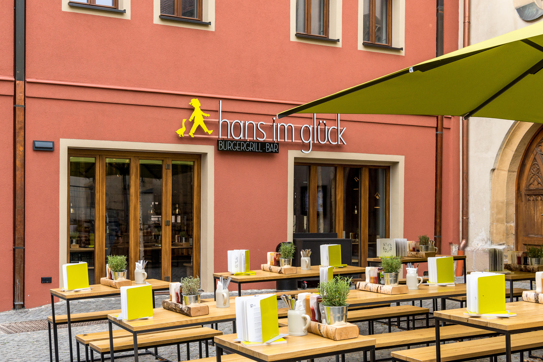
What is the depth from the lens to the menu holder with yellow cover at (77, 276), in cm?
532.0
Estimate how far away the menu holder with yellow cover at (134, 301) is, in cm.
406.6
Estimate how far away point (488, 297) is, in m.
3.891
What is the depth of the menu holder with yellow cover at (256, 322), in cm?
324.4
